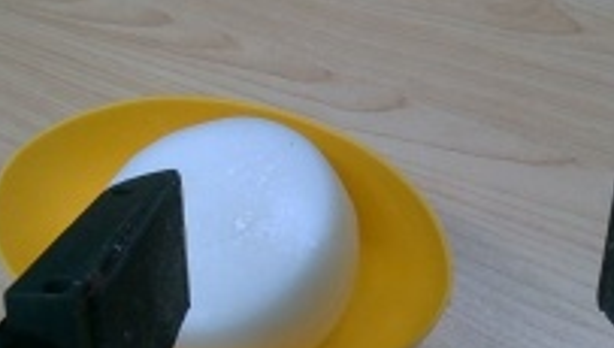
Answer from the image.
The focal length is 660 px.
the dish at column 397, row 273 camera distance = 0.161 metres
